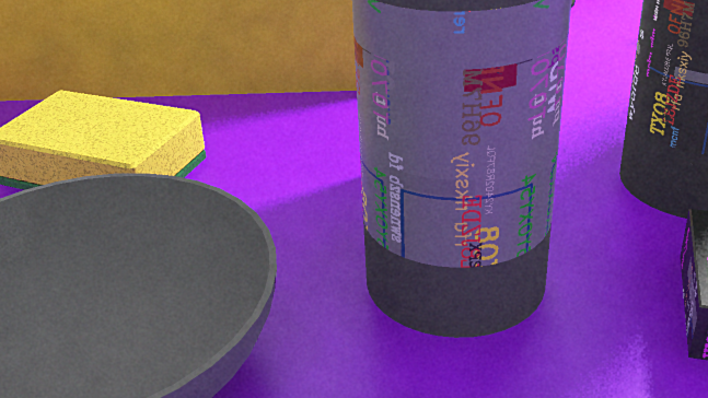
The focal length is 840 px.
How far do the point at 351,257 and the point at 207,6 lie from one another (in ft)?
0.791

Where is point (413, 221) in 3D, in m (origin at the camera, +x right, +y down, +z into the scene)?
(0.025, 0.010, 0.360)

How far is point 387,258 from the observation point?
1.253 ft

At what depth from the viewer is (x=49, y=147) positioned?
19.34 inches

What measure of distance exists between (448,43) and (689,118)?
18.0cm

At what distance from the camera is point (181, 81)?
61.7 cm

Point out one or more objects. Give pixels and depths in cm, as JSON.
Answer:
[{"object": "bowl", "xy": [66, 319], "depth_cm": 40.2}, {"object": "sponge", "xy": [94, 140], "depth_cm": 49.6}]

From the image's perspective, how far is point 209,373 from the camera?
0.303 m

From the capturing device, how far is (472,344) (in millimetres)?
383

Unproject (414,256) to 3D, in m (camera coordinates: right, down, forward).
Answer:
(0.026, 0.025, 0.370)

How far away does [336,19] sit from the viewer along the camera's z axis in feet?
1.923

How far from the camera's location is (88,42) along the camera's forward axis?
603 millimetres

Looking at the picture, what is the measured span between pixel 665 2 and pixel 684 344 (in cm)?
16.5

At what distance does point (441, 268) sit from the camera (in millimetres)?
367
